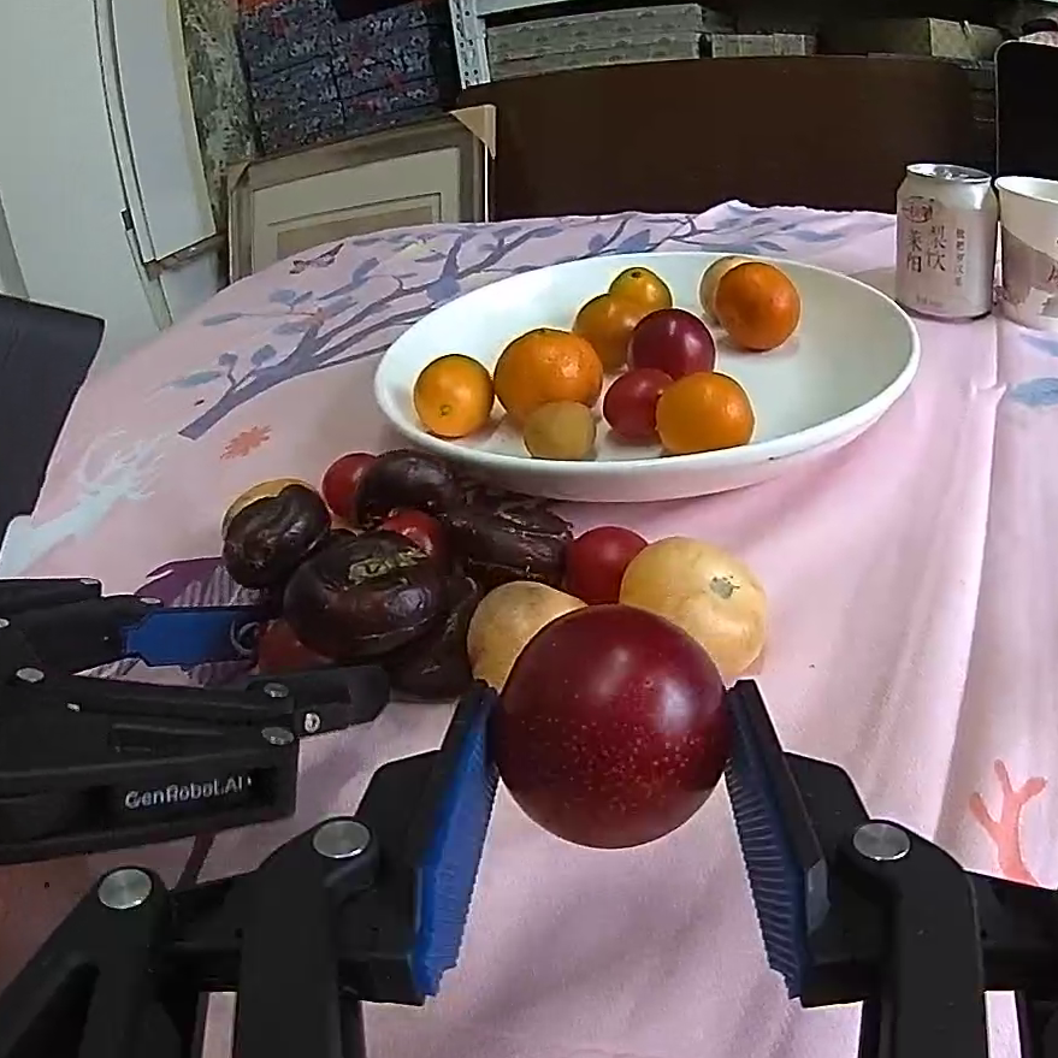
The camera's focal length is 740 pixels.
Input: Please work out how wide the small red fruit @ (610, 722) is.
Output: approximately 3.6 centimetres
Input: camera to the plate @ (819, 391) distance pls
Output: approximately 33.6 centimetres
